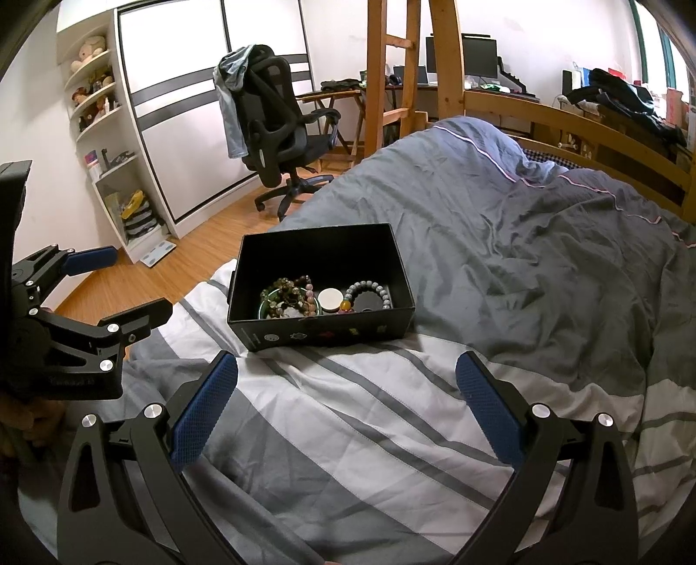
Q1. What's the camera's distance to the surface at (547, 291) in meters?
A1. 0.3

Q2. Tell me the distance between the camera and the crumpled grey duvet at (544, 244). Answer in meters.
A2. 0.3

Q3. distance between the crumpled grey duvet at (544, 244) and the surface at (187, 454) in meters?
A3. 0.5

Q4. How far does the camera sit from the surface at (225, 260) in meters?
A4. 1.4

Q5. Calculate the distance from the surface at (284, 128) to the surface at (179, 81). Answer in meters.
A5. 1.0

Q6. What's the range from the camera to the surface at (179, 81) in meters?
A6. 1.2

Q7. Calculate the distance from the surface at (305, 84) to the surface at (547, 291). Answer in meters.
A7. 2.8

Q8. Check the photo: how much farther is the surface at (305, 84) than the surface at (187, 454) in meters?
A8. 2.0

